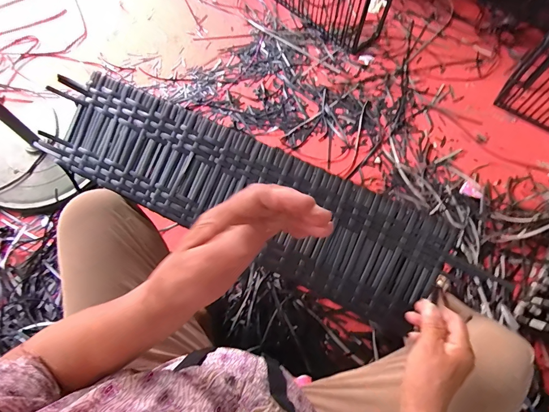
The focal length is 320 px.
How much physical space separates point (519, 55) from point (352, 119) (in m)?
0.884

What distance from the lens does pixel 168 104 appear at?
57.2 cm

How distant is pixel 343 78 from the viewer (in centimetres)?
135.9

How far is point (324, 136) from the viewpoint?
1.223 metres

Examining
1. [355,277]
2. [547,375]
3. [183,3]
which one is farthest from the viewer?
[183,3]

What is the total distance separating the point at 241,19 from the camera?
1.516 m

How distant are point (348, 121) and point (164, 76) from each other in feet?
2.545

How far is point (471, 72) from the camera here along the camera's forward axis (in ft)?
4.633

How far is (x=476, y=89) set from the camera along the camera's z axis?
137.1cm

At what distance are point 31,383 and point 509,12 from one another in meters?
2.172

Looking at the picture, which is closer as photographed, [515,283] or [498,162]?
[515,283]

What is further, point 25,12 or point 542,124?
point 25,12

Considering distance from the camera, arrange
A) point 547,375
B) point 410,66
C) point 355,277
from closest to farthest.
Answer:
point 355,277, point 547,375, point 410,66

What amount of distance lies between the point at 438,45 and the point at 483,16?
1.096 feet

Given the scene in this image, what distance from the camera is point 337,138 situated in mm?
1223

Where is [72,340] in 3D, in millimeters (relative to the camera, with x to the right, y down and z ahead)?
(-204, 136, 328)

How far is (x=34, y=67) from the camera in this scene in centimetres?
137.8

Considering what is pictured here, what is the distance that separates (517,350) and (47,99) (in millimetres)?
1600

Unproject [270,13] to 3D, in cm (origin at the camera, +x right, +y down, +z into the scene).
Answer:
(-1.7, -90.7, 153.3)

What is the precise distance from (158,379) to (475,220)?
42.60 inches

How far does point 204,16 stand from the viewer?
1519mm

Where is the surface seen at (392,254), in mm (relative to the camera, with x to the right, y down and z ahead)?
(182, 75, 501)

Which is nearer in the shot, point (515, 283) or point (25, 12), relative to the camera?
point (515, 283)
